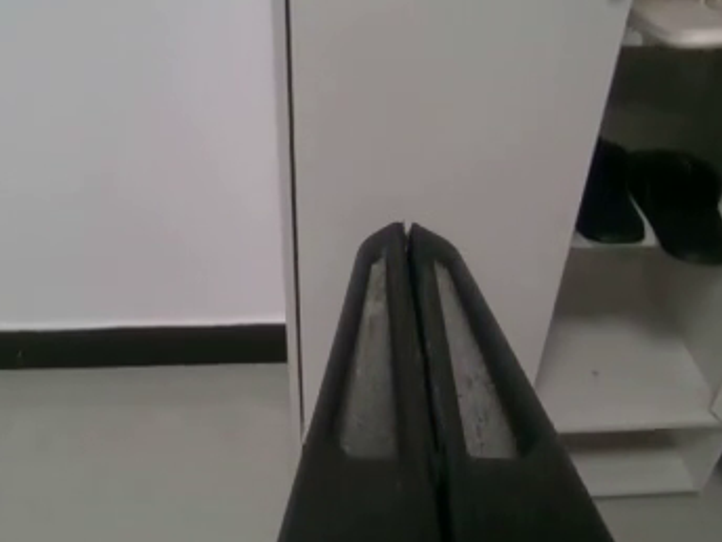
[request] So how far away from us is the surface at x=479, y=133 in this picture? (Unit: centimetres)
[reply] 48.2cm
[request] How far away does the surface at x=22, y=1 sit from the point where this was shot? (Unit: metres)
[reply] 0.637m
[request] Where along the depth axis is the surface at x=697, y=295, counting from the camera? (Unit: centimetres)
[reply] 77.1cm
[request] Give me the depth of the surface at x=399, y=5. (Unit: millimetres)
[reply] 421mm
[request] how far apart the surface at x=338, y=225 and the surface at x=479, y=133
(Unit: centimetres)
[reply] 11.9cm
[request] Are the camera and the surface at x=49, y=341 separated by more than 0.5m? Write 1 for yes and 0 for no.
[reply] 1
